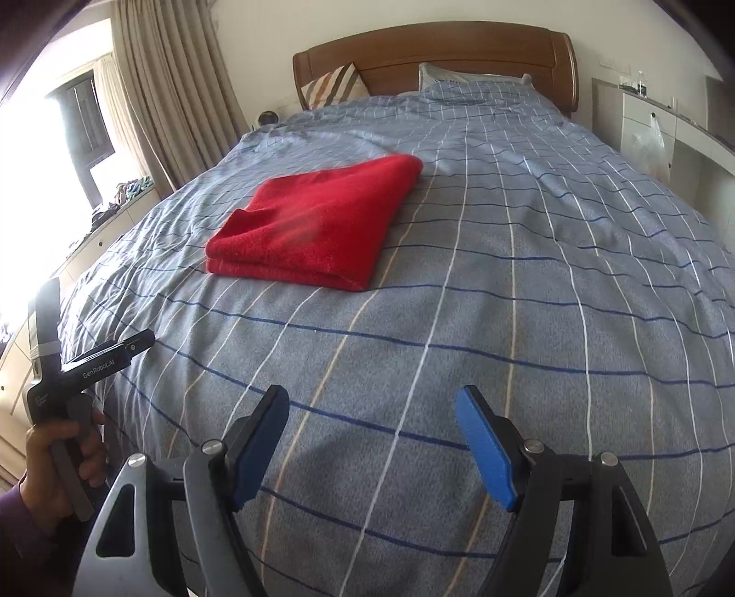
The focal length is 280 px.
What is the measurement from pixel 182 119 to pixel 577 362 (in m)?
2.380

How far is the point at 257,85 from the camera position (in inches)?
60.41

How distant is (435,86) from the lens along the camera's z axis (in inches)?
40.71

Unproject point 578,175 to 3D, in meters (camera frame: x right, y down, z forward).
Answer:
(0.303, -0.206, 0.292)

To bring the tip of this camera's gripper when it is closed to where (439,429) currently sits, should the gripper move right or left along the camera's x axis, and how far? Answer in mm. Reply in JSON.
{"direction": "right", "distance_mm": 30}

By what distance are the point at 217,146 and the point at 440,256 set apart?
7.722 ft

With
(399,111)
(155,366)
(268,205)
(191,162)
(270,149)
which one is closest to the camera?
(155,366)

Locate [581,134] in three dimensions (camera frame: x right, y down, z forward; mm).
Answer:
(582, -504, 494)

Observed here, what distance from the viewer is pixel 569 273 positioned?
0.175 meters

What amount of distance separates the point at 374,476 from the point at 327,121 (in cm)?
126.4

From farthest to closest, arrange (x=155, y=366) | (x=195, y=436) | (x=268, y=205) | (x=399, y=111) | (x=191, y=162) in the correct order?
(x=191, y=162) → (x=399, y=111) → (x=268, y=205) → (x=155, y=366) → (x=195, y=436)

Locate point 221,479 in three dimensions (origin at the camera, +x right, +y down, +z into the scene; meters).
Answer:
(-0.041, 0.045, 0.060)

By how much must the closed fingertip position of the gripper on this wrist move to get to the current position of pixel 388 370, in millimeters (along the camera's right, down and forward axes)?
(8, -8, 18)

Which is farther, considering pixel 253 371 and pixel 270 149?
pixel 270 149

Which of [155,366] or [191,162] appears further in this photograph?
[191,162]

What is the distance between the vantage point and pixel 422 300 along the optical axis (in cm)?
17.8

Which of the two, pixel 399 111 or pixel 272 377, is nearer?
pixel 272 377

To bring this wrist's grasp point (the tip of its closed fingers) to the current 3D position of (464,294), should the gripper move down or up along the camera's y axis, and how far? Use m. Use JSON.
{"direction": "up", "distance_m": 0.051}

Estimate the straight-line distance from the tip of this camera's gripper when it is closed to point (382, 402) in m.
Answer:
0.009

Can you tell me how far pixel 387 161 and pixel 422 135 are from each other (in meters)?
0.343

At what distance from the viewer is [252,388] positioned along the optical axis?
0.521 ft

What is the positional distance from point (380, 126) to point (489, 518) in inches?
38.44

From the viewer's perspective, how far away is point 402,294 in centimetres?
18.5

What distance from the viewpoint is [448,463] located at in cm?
10.9

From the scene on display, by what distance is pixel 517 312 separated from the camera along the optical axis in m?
0.158

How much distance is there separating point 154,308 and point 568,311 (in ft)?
1.287

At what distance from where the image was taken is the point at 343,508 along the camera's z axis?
10.7 cm
